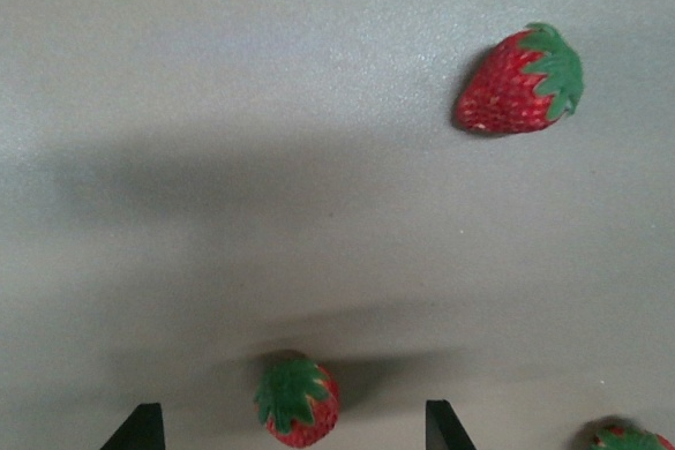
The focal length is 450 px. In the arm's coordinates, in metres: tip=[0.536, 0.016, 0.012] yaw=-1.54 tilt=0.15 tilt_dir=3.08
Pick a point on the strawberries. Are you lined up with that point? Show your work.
Strawberries: at (298, 400)
Going straight down, the gripper lands at: (295, 410)
Offset right in the picture ≈ 0.002 m
Offset up in the picture ≈ 0.007 m
Picture right, in the arm's axes = (cos(yaw), sin(yaw)) = (cos(-1.54), sin(-1.54)) = (0.031, -1.000)
Picture up, in the arm's axes = (-sin(yaw), cos(yaw)) = (1.000, 0.031)
Move = offset right × picture right + offset up × picture up = 0.002 × (0.031, -1.000) + 0.007 × (1.000, 0.031) = (0.007, -0.002) m
Target = tip + move = (0.536, 0.016) + (0.007, -0.002) = (0.543, 0.014) m
Length of the move = √(0.007² + (-0.002)²) = 0.007 m
Lined up (within 0.02 m)? 0.007 < 0.02, so yes
